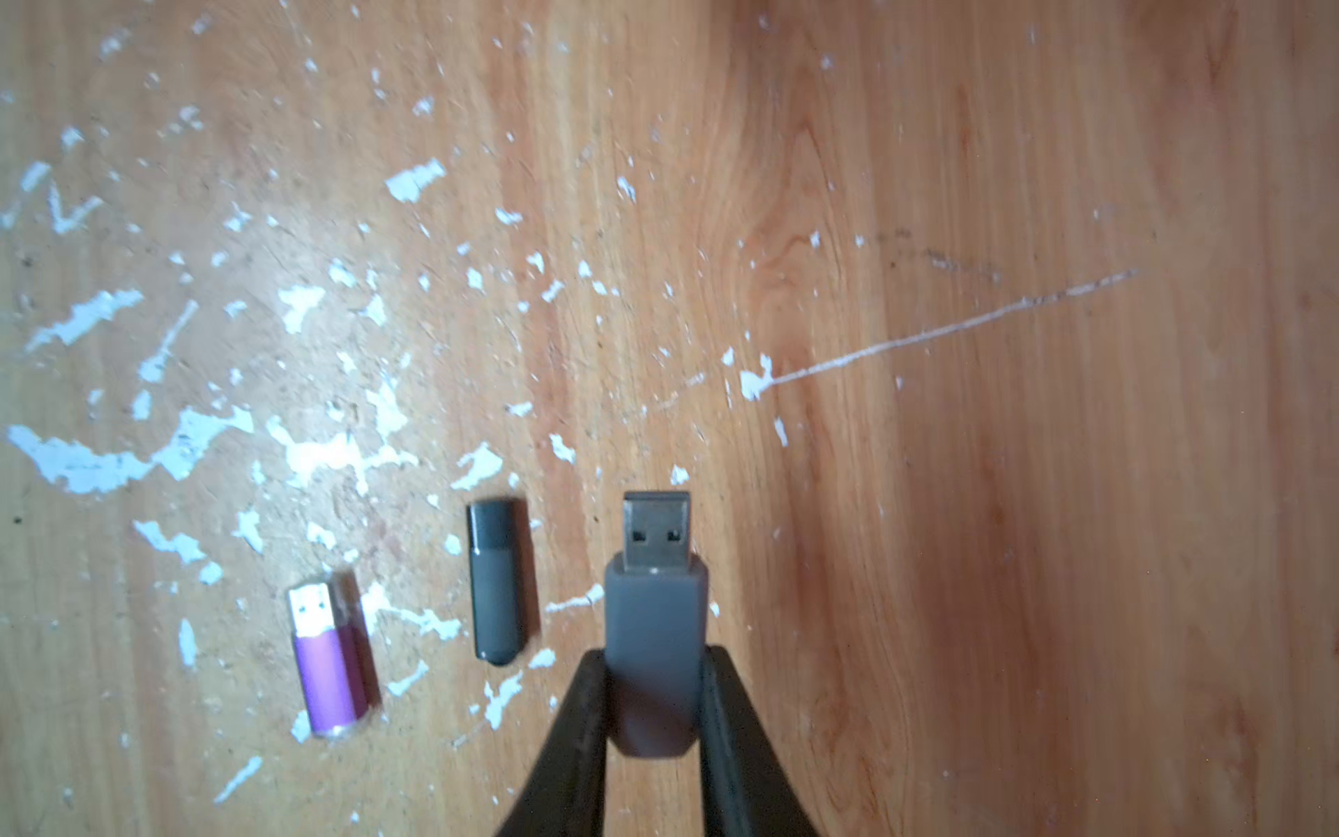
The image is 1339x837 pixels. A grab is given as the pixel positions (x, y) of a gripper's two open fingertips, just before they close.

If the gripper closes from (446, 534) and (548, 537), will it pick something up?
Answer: Yes

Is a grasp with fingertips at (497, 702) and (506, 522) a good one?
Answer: No

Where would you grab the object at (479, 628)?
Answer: [[443, 584], [557, 575]]

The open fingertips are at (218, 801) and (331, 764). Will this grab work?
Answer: No

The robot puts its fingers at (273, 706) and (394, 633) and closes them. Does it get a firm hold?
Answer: Yes

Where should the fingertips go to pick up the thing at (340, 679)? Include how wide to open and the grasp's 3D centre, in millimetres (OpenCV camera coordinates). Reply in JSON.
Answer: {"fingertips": [[273, 669], [390, 642]], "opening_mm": 39, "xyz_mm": [-113, 81, 164]}

